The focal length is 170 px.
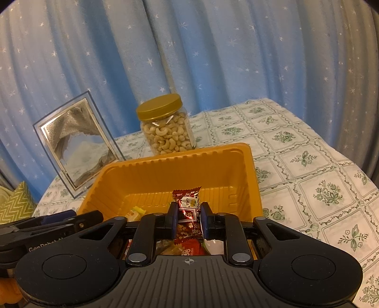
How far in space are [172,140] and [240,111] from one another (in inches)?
11.42

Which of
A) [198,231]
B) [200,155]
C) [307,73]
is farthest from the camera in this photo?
[307,73]

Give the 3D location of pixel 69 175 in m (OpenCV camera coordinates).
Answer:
(-0.294, 0.029, 0.366)

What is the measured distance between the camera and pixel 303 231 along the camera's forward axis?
7.39 inches

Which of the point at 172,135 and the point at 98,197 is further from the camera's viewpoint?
the point at 172,135

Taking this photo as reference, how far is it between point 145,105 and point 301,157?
32.4 cm

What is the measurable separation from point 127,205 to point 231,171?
20.4 cm

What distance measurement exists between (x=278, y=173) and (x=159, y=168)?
0.205 m

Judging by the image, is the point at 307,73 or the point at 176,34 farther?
the point at 307,73

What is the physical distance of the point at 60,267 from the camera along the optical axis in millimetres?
41

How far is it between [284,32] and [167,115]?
0.610 metres

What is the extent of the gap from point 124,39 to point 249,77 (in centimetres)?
43.8

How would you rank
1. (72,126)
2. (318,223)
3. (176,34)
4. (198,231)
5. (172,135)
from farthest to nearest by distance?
1. (176,34)
2. (72,126)
3. (172,135)
4. (318,223)
5. (198,231)

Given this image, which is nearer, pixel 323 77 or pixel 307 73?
pixel 323 77

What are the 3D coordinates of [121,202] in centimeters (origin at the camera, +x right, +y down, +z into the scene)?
(-13.4, 7.6, 32.8)

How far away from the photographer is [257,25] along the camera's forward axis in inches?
18.15

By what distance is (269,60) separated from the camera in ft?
1.808

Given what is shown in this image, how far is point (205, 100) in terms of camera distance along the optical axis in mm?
643

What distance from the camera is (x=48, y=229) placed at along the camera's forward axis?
0.344ft

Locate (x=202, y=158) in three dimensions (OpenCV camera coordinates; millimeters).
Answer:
(21, -8, 271)

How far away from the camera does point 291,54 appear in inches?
20.71

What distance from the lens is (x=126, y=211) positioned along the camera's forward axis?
310 mm

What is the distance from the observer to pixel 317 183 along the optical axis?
0.763 ft
